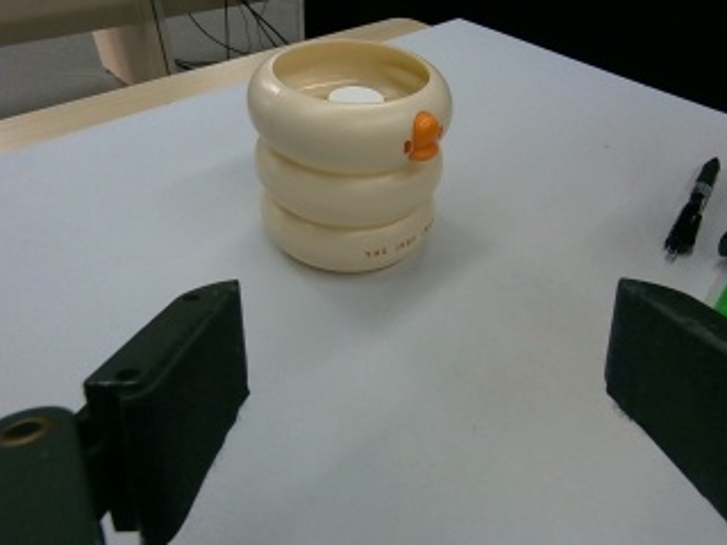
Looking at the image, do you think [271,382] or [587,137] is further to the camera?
[587,137]

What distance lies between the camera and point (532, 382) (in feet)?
0.76

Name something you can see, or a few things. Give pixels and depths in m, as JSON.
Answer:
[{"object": "cream ringed duck-faced holder", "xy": [351, 155], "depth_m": 0.220}]

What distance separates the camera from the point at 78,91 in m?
1.87

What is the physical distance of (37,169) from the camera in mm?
339

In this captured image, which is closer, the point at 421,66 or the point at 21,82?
the point at 421,66

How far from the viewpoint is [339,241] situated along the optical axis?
25.5 centimetres

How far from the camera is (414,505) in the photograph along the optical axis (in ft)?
0.62

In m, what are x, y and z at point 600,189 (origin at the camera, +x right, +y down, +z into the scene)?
(0.176, -0.061, 0.354)

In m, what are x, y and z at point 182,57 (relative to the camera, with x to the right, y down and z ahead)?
(-0.707, -0.845, 1.957)

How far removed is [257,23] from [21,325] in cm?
205.7

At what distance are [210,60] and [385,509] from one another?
2.08 metres

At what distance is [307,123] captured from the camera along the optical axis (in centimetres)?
21.7

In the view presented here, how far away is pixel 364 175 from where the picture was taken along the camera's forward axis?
230mm

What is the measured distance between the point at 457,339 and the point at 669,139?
0.32 m

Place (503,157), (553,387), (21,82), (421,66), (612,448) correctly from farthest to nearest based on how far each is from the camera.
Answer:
(21,82)
(503,157)
(421,66)
(553,387)
(612,448)

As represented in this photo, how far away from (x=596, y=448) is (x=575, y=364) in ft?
0.15

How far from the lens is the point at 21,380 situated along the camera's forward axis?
22.1 centimetres
